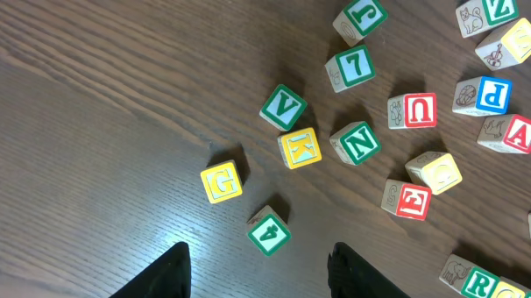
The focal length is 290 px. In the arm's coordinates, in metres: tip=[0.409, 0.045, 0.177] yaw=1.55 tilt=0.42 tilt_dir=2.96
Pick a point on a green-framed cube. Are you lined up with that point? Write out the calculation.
Green-framed cube: at (284, 108)
Where the gripper would land: (244, 189)
Offset right in the image ~ 0.034 m
Offset up in the image ~ 0.072 m
Image right, in the arm's axes = (cos(yaw), sin(yaw)) = (cos(1.55), sin(1.55)) = (0.021, 1.000)
Image up, in the arm's axes = (-sin(yaw), cos(yaw)) = (-1.000, 0.021)
Move = offset right * image right + offset up * image up = 0.034 * (0.021, 1.000) + 0.072 * (-1.000, 0.021) = (-0.071, 0.036) m
New position = tip + move = (0.409, 0.045) + (-0.071, 0.036) = (0.338, 0.081) m
Length of the move = sqrt((-0.071)**2 + 0.036**2) = 0.080 m
Lined up (within 0.02 m)? 0.080 >= 0.02, so no
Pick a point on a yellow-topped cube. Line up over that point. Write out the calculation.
Yellow-topped cube: at (219, 175)
Where the gripper would land: (244, 189)
Offset right in the image ~ -0.021 m
Offset up in the image ~ 0.013 m
Image right, in the arm's axes = (cos(yaw), sin(yaw)) = (cos(1.55), sin(1.55)) = (0.021, 1.000)
Image up, in the arm's axes = (-sin(yaw), cos(yaw)) = (-1.000, 0.021)
Move = offset right * image right + offset up * image up = -0.021 * (0.021, 1.000) + 0.013 * (-1.000, 0.021) = (-0.013, -0.021) m
New position = tip + move = (0.409, 0.045) + (-0.013, -0.021) = (0.396, 0.024) m
Length of the move = sqrt((-0.013)**2 + (-0.021)**2) = 0.025 m
Already lined up (within 0.02 m)? 0.025 >= 0.02, so no
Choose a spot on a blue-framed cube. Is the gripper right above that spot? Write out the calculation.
Blue-framed cube: at (482, 93)
Where the gripper would land: (244, 189)
Offset right in the image ~ 0.213 m
Offset up in the image ~ 0.088 m
Image right, in the arm's axes = (cos(yaw), sin(yaw)) = (cos(1.55), sin(1.55)) = (0.021, 1.000)
Image up, in the arm's axes = (-sin(yaw), cos(yaw)) = (-1.000, 0.021)
Move = offset right * image right + offset up * image up = 0.213 * (0.021, 1.000) + 0.088 * (-1.000, 0.021) = (-0.084, 0.215) m
New position = tip + move = (0.409, 0.045) + (-0.084, 0.215) = (0.325, 0.260) m
Length of the move = sqrt((-0.084)**2 + 0.215**2) = 0.231 m
Lined up (within 0.02 m)? 0.231 >= 0.02, so no
